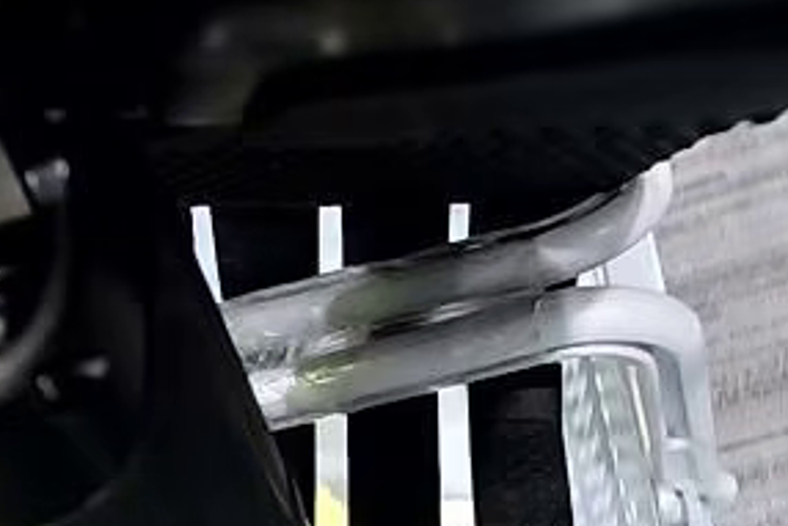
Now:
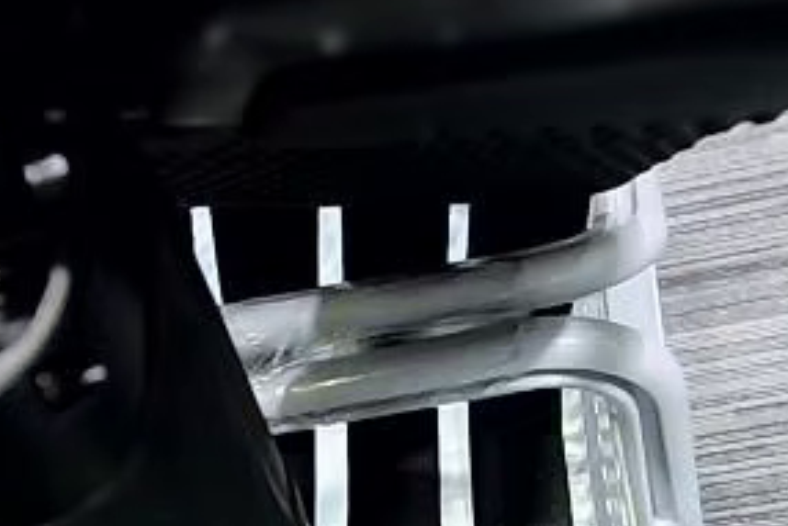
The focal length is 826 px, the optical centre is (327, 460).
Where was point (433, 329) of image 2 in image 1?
moved
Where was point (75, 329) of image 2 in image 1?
on the gripper
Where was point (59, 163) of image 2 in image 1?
on the gripper
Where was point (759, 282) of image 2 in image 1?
hidden
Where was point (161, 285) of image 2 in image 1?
on the gripper
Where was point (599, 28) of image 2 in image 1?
on the gripper
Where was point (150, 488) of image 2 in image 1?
on the gripper
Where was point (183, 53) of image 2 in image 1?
on the gripper
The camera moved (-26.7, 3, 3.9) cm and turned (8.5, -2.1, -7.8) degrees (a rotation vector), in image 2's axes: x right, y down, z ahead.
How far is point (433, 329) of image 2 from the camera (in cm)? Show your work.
Match in image 1: it moved, so can't triangulate
Estimated depth ≈ 10.2 cm
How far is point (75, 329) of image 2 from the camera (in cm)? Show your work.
Match in image 1: it moves with the camera, so can't triangulate
Estimated depth ≈ 5.5 cm
